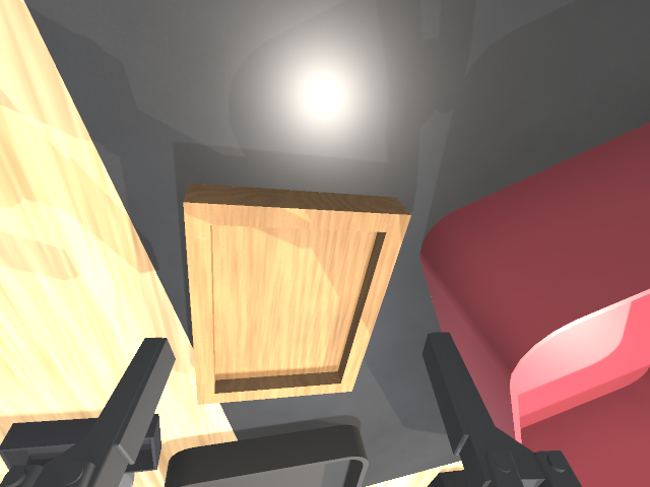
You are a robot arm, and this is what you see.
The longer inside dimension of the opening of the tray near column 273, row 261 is 10.0 cm.
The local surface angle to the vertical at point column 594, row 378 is 90 deg.
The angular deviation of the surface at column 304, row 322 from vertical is 90 deg.
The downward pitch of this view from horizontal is 55 deg.
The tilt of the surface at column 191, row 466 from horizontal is 90 deg.
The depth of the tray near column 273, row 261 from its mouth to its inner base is 0.8 cm.
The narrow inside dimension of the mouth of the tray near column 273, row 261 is 6.8 cm.
